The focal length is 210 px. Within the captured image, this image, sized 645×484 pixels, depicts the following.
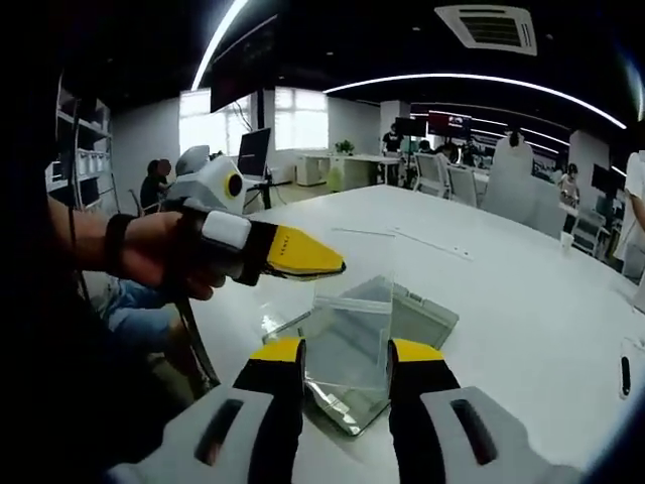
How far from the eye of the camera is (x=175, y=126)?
286.0cm

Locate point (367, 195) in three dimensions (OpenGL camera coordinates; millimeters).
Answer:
(148, 269, -1084)

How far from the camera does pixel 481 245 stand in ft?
1.85

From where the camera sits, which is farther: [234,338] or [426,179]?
[426,179]

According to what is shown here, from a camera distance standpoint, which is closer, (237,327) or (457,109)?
(237,327)

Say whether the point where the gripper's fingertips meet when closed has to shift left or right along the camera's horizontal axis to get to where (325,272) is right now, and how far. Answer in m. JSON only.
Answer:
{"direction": "left", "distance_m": 0.020}

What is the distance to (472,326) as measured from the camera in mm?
293

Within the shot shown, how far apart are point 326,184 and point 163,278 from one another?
508.3cm

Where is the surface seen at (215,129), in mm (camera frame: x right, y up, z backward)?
(-2601, 2466, -3428)

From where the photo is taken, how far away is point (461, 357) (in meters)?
0.24

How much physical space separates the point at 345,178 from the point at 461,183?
2.87 meters

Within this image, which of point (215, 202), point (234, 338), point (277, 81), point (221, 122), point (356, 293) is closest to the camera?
point (356, 293)

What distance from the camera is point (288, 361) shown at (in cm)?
8.0

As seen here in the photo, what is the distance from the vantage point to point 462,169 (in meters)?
1.56

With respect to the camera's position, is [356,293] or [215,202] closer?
[356,293]

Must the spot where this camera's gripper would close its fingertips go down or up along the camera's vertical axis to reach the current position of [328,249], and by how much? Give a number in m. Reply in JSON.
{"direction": "up", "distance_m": 0.054}

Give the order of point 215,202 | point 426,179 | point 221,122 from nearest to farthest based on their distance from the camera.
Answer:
point 215,202
point 426,179
point 221,122

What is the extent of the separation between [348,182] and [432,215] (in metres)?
3.70

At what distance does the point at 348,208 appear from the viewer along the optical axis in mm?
860

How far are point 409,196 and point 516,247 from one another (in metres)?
0.66

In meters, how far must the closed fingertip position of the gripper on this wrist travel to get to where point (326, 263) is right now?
0.05

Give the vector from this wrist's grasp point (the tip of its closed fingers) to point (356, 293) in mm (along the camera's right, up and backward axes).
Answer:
(0, 25, -8)

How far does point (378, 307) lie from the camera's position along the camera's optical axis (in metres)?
0.13

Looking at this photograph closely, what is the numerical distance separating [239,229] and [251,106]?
5.04m

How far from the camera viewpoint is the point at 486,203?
95.6cm

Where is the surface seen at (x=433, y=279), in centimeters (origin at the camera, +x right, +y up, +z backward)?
(20.2, -7.0, -42.0)

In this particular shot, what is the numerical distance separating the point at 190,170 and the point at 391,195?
1061mm
